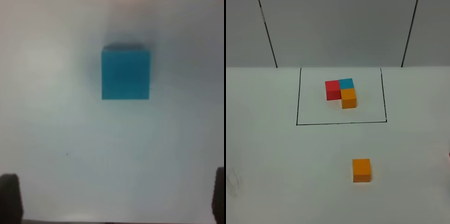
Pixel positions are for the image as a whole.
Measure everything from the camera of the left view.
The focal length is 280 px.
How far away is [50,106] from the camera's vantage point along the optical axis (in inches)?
11.02

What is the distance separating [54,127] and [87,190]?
8.1 cm

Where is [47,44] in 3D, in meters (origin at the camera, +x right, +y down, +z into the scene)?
(-0.060, -0.063, 0.262)

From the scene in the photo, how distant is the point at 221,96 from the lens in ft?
0.91

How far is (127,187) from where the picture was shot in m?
0.30

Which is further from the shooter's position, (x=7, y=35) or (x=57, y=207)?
(x=57, y=207)

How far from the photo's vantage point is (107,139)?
0.951ft

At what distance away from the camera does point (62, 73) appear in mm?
270

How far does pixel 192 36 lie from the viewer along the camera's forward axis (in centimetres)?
26.0

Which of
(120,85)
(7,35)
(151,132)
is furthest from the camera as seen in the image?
(151,132)

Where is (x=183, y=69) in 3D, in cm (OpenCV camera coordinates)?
(6.7, -4.0, 26.9)

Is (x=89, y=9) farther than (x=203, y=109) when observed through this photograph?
No

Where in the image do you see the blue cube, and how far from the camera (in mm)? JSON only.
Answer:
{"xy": [126, 73], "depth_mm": 231}

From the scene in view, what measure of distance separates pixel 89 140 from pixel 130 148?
43 millimetres

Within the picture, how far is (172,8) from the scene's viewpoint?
9.99 inches

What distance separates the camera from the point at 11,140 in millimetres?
291

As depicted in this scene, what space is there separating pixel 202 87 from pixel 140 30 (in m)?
0.08
